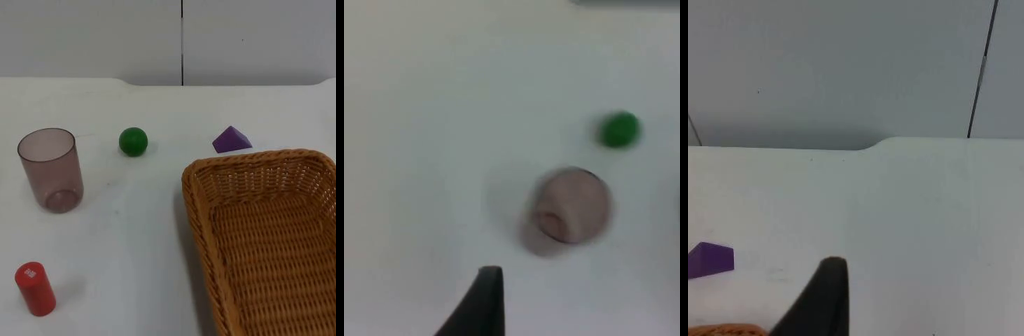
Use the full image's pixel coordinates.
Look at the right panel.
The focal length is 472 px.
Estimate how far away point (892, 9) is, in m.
0.53
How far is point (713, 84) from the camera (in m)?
0.64
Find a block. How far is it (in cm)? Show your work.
Location: (707, 260)
Edge pixels: (703, 242), (710, 275)
Size in pixels = sqrt((710 - 703)**2 + (275 - 242)**2) = 34 px
True size ~ 3.9 cm
Distance = focal length * true size / size in pixels = 472 * 3.9 / 34 = 54.1 cm
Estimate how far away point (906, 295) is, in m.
0.53
